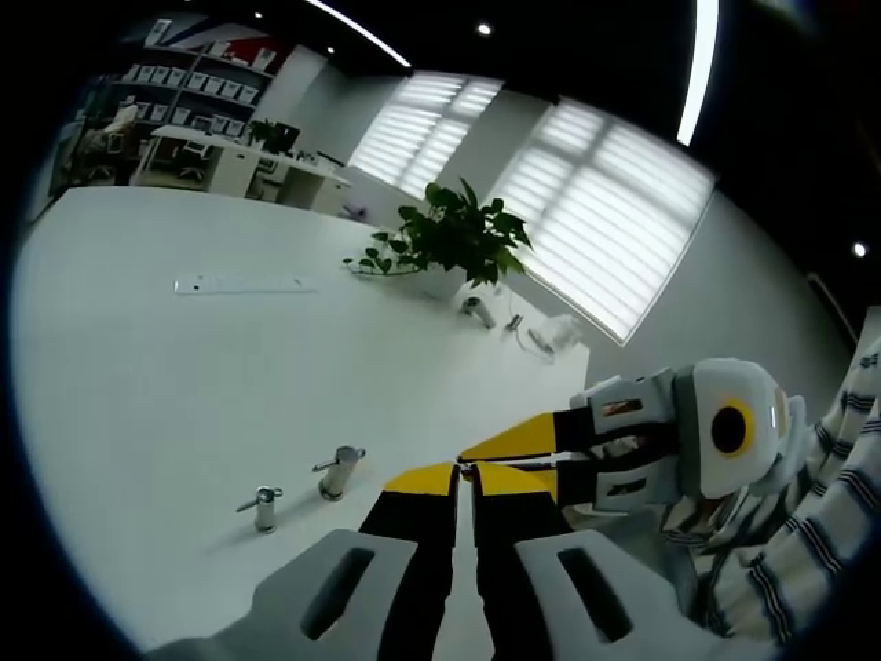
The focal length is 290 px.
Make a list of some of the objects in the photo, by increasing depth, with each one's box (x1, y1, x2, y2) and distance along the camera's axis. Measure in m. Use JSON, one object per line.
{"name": "grey metal cylinder", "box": [237, 486, 282, 533], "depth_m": 0.134}
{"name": "grey metal cylinder", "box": [312, 446, 366, 501], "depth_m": 0.203}
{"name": "clear plastic ruler", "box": [175, 274, 318, 295], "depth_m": 0.371}
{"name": "green potted plant", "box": [343, 179, 531, 299], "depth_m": 0.783}
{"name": "green potted plant", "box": [248, 120, 278, 149], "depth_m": 1.901}
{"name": "white window blind", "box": [494, 101, 713, 342], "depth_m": 2.117}
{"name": "black computer monitor", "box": [264, 123, 300, 153], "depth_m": 2.322}
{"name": "white desk", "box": [132, 125, 351, 215], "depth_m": 2.566}
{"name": "office chair", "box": [248, 158, 278, 200], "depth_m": 2.940}
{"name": "white window blind", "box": [350, 73, 501, 198], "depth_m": 3.037}

